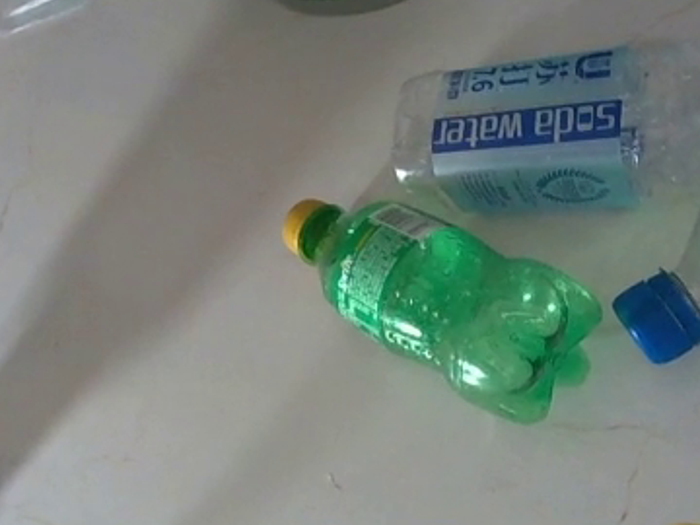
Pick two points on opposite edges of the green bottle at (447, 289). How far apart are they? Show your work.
Actual size ≈ 5.5 cm
Opposite edges: (413, 358), (473, 238)
Size in the image = √((473 − 413)² + (358 − 238)²) = 134 px
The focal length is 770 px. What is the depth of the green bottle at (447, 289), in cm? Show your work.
Distance from the camera = focal length × actual size / size in the image = 770 × 5.5 / 134 = 31.6 cm
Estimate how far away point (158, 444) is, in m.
0.425
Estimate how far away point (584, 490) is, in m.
0.304
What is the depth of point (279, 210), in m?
0.433
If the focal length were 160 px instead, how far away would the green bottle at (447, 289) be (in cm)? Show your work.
Distance from the camera = focal length × actual size / size in the image = 160 × 5.5 / 134 = 6.6 cm
